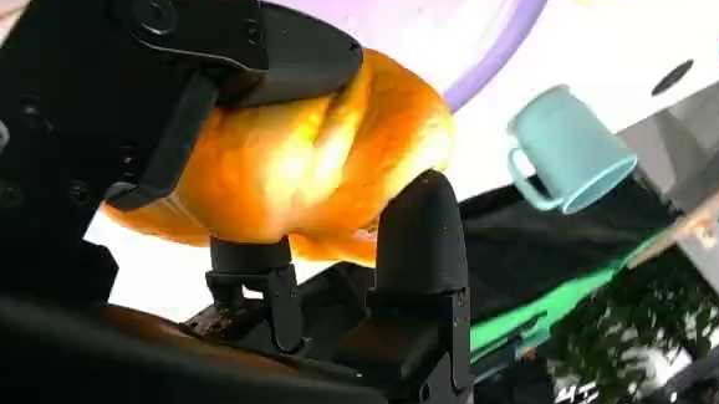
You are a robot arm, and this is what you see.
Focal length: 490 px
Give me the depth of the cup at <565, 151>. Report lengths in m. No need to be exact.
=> 0.42 metres.
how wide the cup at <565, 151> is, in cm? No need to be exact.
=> 11 centimetres.
